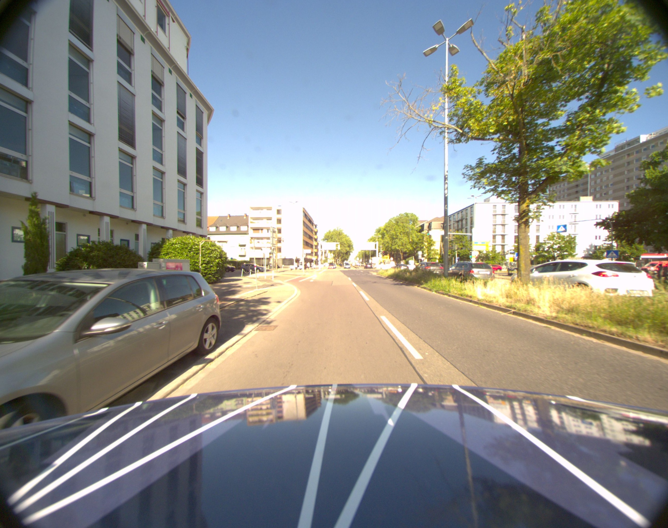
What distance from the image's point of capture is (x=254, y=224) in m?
66.3

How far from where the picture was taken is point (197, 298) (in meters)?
4.05

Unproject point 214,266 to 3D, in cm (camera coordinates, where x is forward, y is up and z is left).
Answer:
(1598, 1, 824)

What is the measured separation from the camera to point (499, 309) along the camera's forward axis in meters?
7.36

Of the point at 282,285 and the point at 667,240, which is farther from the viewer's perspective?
the point at 667,240

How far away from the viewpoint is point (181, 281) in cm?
403

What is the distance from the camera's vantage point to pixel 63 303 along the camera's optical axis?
7.82ft

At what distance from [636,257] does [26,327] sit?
108074 millimetres

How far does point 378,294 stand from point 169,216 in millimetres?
15749

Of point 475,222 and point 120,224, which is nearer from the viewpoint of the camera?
point 120,224

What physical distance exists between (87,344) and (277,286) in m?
15.4

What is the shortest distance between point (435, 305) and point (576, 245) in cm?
8230

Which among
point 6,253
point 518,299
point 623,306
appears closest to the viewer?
point 623,306

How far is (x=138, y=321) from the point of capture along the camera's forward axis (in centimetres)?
293

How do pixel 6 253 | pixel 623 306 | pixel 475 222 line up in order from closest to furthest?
pixel 623 306, pixel 6 253, pixel 475 222

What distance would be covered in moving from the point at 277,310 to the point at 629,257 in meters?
86.1

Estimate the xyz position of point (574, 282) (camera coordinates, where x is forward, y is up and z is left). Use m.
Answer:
(7.99, -0.53, -8.14)

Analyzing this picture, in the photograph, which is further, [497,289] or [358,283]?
[358,283]

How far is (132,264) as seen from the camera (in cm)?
931

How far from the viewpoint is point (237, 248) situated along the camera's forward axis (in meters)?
67.8

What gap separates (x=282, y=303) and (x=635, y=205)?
44.5m

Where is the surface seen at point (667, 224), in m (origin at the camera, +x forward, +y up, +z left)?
(29.31, 5.28, -41.56)

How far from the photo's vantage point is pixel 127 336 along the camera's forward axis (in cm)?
255
